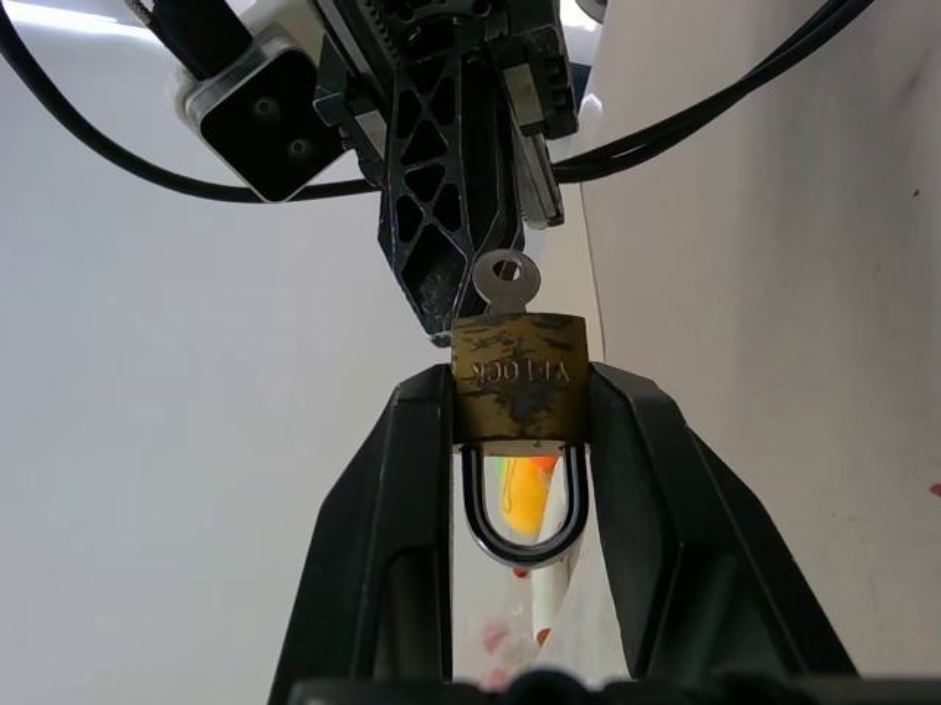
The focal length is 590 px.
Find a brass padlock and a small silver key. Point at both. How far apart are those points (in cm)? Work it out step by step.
Brass padlock: pixel (518, 375), depth ≈ 9.3 cm
Small silver key: pixel (506, 279), depth ≈ 10.9 cm
Gap in the image plane ≈ 1.7 cm
Depth gap = 10.9 - 9.3 = 1.6 cm
Total distance = √(gap in the image plane² + depth gap²) = √(1.7² + 1.6²) = 2.3 cm
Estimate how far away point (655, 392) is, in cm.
8.5
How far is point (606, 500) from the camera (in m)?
0.09
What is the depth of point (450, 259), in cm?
11.7
